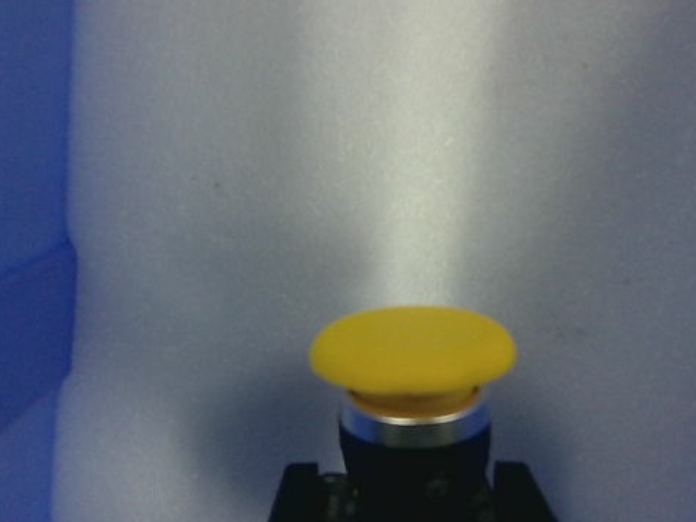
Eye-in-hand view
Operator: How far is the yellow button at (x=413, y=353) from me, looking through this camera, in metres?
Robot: 0.132 metres.
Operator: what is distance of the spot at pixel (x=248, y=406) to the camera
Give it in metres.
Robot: 0.171 metres.
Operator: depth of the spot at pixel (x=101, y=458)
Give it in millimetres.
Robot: 172 millimetres.
